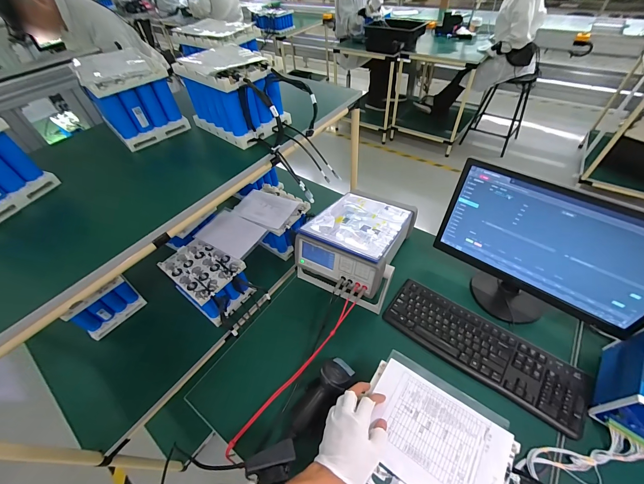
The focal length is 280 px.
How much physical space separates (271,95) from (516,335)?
2.806 feet

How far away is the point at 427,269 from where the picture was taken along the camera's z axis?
2.830 feet

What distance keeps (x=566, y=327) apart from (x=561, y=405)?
20.5 cm

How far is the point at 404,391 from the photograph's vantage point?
494 mm

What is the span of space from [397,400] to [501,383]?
0.304 m

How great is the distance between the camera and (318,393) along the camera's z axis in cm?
56.2

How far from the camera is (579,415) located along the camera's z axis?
57.2 cm

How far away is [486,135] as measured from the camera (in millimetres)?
2401

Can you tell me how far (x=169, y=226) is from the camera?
577 mm

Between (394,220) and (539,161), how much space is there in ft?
7.420

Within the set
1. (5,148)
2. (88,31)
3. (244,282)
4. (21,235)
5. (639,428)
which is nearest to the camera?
(639,428)

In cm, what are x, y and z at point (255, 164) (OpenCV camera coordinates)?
(-16.4, -19.0, 68.8)

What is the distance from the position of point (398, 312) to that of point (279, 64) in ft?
2.267

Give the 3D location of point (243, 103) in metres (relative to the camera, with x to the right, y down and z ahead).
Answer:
(-0.186, -0.327, 0.662)

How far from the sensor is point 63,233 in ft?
2.478

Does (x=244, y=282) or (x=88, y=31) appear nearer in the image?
(x=244, y=282)

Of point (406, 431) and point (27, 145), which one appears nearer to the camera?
point (406, 431)

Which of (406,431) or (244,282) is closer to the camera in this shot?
(406,431)

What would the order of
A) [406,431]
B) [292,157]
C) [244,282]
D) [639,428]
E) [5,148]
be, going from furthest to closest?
1. [292,157]
2. [244,282]
3. [5,148]
4. [639,428]
5. [406,431]

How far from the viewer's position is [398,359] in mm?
523

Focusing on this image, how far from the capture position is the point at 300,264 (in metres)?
0.766

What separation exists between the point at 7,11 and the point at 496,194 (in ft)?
5.991

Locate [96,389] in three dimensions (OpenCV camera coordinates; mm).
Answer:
(-759, 494, 941)
